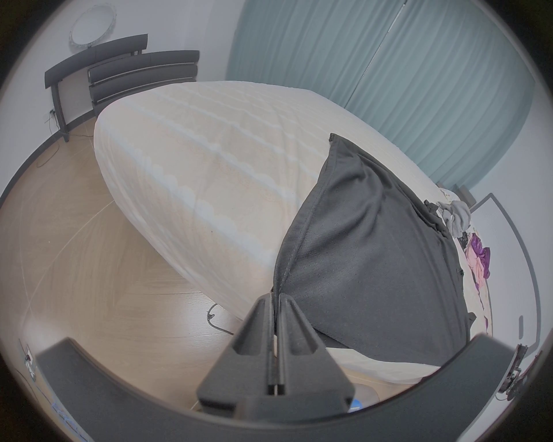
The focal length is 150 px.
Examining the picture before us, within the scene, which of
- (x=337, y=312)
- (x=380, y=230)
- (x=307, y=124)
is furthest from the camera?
(x=307, y=124)

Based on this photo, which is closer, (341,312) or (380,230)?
(341,312)

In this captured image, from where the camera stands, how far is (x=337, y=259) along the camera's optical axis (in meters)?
0.142

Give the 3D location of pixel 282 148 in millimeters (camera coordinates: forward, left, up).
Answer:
(226, -10, 117)

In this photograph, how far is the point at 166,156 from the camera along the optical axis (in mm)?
152

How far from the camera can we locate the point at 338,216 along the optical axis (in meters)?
0.165

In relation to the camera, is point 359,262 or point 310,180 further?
point 310,180

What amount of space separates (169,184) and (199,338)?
466 millimetres

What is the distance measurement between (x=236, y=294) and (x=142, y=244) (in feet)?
1.655

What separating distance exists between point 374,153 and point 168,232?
0.595 metres

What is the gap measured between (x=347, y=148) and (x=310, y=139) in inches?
3.48

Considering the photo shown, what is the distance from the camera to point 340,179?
20.9 centimetres

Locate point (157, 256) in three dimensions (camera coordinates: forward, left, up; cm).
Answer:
(42.2, 40.5, -12.3)

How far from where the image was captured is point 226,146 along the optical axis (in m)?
0.190

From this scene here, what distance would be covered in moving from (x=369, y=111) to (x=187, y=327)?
1985 millimetres

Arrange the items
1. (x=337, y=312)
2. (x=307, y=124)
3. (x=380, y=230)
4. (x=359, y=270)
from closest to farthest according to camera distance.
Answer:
(x=337, y=312) < (x=359, y=270) < (x=380, y=230) < (x=307, y=124)

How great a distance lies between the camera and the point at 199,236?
0.139 m

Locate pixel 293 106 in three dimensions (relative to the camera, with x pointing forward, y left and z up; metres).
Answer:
(0.418, -0.057, 0.380)

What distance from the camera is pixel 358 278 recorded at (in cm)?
14.1

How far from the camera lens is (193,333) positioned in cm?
35.1

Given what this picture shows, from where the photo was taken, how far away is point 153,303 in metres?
0.350

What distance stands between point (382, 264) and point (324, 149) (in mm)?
234

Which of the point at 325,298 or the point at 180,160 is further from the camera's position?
the point at 180,160
